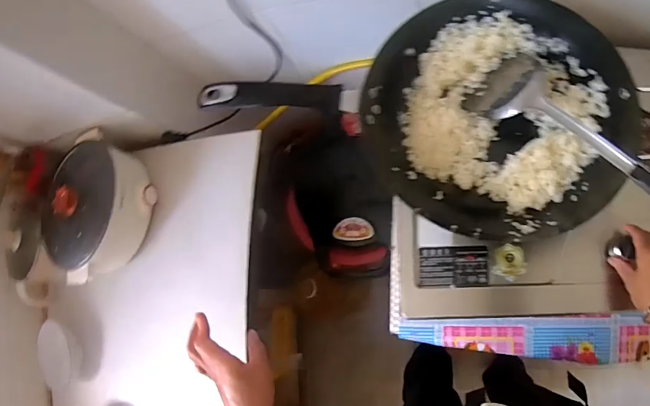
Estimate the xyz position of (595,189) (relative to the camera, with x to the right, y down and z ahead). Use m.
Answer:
(0.313, -0.025, 0.458)

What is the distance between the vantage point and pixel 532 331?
0.634m

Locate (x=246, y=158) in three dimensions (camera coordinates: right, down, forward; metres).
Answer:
(-0.141, -0.080, 0.781)

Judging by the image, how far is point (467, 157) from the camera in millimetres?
539

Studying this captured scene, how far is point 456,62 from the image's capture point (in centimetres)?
54.5

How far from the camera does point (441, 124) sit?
542mm

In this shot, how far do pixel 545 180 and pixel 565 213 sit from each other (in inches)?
1.87

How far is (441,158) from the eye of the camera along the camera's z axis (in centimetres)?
53.9

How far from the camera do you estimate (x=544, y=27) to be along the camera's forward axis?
50.3cm

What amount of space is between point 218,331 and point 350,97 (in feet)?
1.422

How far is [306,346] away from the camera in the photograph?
1.260 meters

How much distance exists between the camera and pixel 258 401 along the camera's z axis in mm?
421

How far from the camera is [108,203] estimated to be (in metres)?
0.702

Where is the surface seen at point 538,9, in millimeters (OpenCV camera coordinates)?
(248, -259, 485)

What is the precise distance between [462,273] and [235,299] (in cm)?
37.0
